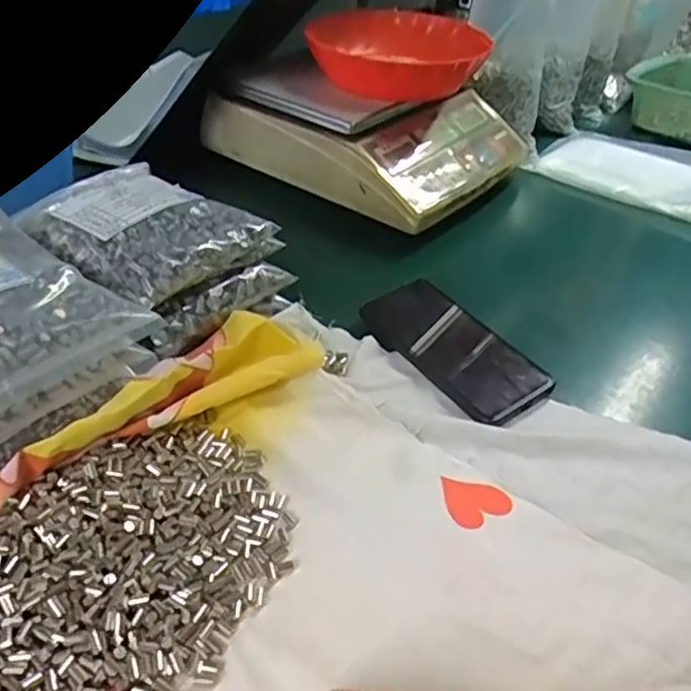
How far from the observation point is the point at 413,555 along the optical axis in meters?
0.381

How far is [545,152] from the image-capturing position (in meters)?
0.911

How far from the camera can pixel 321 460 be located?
0.429 m

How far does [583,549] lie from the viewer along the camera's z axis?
1.278 ft

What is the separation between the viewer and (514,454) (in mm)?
441

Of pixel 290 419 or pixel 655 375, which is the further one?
pixel 655 375

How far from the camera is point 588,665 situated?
33.4cm

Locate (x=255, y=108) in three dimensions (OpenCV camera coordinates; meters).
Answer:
(-0.101, -0.264, 0.703)

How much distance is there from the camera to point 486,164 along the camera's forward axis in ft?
2.404

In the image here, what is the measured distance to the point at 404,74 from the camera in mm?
642

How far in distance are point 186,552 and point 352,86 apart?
51.4 centimetres

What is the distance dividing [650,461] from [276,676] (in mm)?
295

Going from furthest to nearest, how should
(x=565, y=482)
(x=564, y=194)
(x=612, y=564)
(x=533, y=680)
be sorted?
(x=564, y=194), (x=565, y=482), (x=612, y=564), (x=533, y=680)

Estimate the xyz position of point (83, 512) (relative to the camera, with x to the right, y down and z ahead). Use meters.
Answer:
(-0.155, 0.099, 0.373)

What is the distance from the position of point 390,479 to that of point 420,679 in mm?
128

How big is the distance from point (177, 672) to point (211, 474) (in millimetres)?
126

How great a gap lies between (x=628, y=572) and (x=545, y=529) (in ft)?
0.171

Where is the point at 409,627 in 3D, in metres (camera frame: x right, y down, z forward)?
(0.035, 0.154, 0.345)

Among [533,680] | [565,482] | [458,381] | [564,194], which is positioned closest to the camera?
[533,680]

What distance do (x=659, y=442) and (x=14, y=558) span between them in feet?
1.407

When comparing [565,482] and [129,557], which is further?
[565,482]

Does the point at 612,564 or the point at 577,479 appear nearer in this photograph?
the point at 612,564

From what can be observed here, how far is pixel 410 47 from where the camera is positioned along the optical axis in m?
0.784
